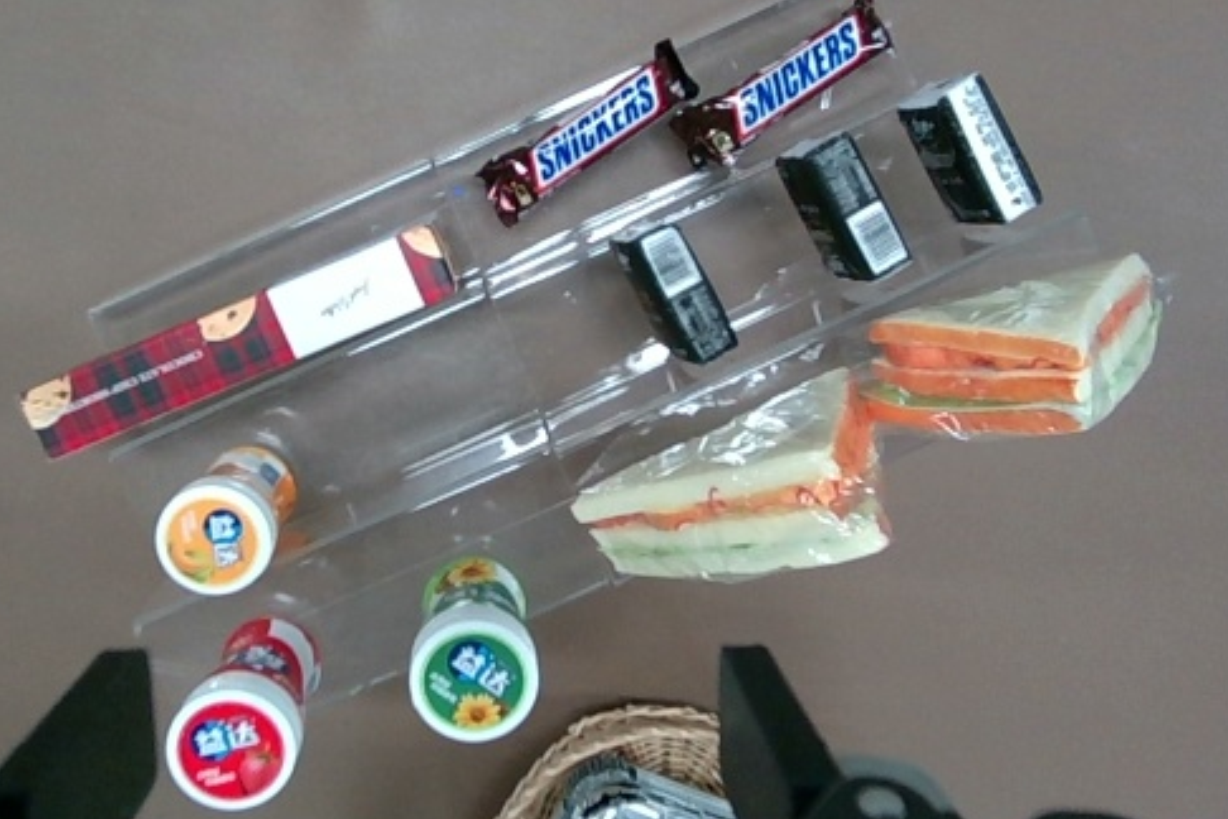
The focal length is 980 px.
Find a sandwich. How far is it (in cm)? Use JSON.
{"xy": [761, 496], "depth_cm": 40.5}
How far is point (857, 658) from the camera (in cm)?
65.8
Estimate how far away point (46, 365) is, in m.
0.62
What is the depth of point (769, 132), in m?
0.61
